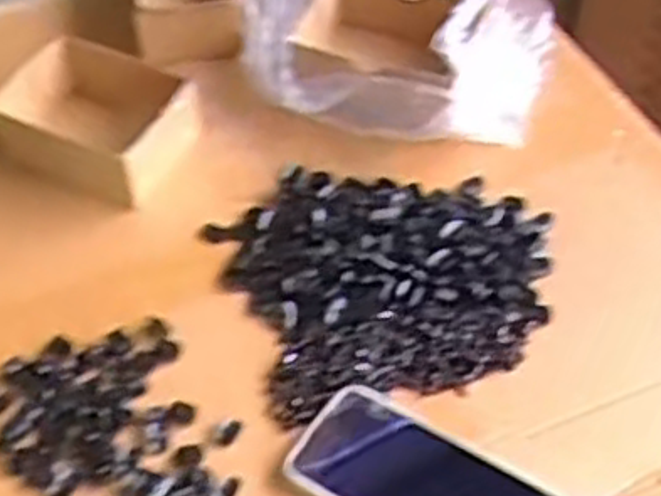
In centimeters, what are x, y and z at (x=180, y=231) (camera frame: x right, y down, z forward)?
(-11.2, -1.2, 78.5)

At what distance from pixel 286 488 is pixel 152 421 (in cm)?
10.2

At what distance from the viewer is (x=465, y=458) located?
0.625m

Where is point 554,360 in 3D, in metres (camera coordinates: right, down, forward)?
(0.149, 0.075, 0.694)

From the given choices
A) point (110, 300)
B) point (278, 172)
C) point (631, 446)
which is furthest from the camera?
point (278, 172)

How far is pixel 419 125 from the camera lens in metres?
0.821

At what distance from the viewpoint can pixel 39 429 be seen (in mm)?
665

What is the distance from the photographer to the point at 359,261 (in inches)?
28.83

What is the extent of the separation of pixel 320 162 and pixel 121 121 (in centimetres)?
17.7

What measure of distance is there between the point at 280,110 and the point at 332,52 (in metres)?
0.064

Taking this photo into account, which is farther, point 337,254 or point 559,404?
point 337,254

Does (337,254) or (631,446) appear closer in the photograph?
(631,446)

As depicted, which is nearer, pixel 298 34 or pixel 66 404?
pixel 66 404

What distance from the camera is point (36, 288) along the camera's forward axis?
2.418 ft

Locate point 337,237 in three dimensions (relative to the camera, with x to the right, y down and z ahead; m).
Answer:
(0.005, -0.007, 0.746)

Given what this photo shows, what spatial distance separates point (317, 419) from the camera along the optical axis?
65.4cm

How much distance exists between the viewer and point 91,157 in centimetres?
78.1

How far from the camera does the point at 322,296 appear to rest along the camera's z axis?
0.720 m

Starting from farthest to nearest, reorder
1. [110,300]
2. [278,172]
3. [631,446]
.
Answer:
[278,172]
[110,300]
[631,446]

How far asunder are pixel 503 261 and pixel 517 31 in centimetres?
21.0

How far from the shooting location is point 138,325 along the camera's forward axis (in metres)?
0.718

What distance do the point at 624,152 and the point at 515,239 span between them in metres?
0.131

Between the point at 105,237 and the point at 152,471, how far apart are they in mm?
208
